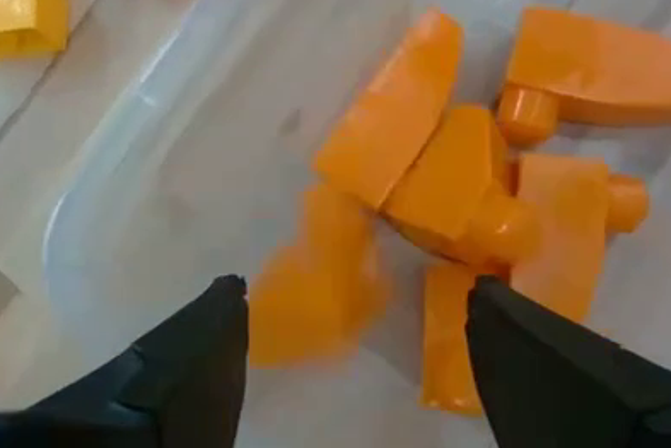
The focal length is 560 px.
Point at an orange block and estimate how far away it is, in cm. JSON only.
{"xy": [369, 149], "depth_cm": 25.4}
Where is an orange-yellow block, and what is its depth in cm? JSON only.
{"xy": [321, 284], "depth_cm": 23.6}
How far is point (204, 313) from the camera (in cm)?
8.6
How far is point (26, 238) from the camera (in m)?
0.31
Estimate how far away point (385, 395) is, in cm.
27.3
